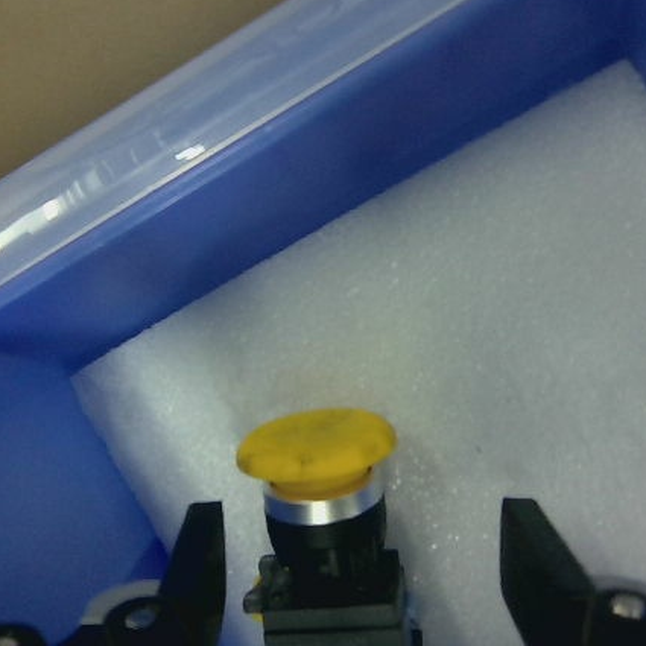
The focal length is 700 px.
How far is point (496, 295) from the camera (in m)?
0.19
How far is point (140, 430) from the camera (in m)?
0.20
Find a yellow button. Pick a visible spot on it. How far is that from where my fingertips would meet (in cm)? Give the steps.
Where the fingertips would meet: pixel (359, 536), depth ≈ 16.0 cm
Yellow button: pixel (316, 455), depth ≈ 16.6 cm
Ahead = object depth − fingertip depth = 16.6 − 16.0 = 0.6 cm
Right of the fingertips ≈ -1.0 cm
Down from the fingertips ≈ -1.7 cm
Straight-line distance = √(ahead² + right² + down²) = √(0.6² + (-1.0)² + (-1.7)²) = 2.1 cm
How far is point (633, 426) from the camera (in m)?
0.18
